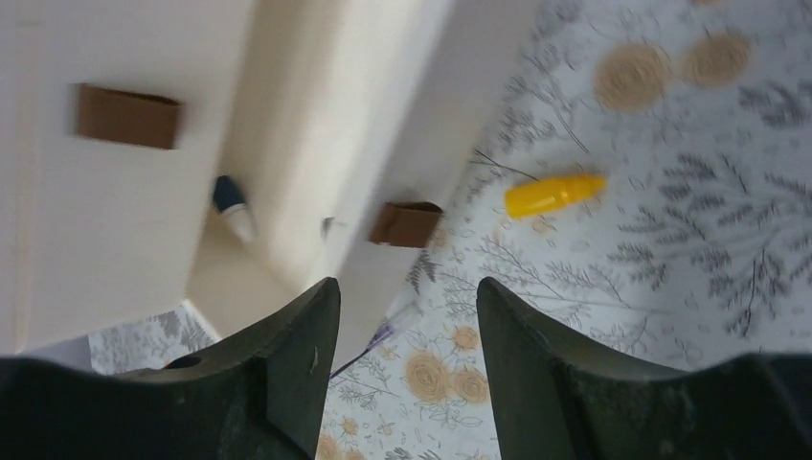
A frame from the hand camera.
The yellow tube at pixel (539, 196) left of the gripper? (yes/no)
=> no
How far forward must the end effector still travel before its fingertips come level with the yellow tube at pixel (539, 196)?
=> around 10.3 cm
